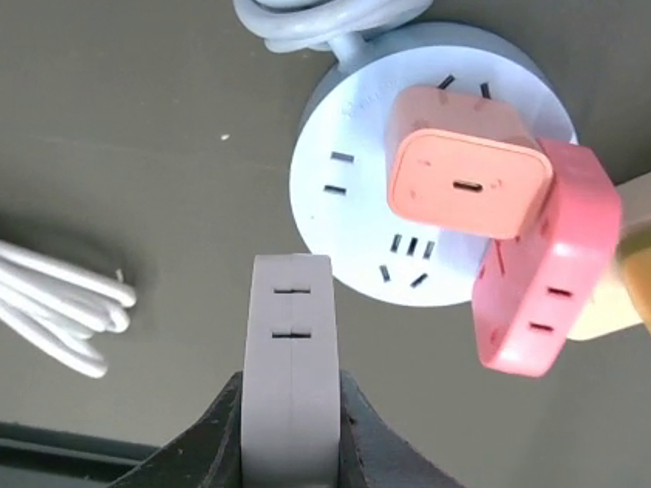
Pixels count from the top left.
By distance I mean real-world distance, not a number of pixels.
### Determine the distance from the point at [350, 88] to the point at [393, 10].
~3.1 centimetres

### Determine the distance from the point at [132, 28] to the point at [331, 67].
~7.5 centimetres

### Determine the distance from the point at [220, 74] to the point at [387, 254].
~9.3 centimetres

